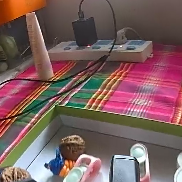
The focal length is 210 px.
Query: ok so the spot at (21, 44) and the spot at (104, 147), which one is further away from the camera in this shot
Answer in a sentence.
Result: My answer is the spot at (21, 44).
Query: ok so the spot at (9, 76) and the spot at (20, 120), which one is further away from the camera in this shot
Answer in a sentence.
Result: My answer is the spot at (9, 76).
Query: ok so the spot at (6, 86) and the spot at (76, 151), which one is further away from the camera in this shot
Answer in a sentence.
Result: My answer is the spot at (6, 86).
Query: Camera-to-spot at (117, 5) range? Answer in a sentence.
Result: Its depth is about 55.2 centimetres.
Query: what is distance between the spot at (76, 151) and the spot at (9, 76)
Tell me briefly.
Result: approx 39.5 centimetres
